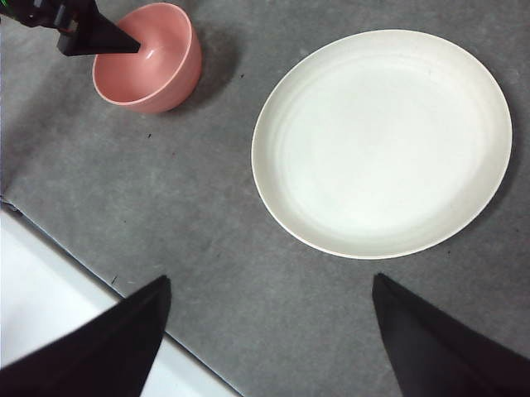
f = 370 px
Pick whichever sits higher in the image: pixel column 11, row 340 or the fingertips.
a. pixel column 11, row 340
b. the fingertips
b. the fingertips
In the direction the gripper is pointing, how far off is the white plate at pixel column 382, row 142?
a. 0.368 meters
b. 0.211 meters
b. 0.211 meters
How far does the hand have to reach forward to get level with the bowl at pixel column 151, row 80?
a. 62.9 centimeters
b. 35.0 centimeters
b. 35.0 centimeters
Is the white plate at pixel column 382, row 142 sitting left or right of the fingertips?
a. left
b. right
b. right
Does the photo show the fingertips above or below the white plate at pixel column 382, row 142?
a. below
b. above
a. below
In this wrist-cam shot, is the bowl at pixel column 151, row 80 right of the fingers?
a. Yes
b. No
b. No
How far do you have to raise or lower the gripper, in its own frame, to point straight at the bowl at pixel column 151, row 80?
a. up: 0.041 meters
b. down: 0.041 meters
a. up: 0.041 meters
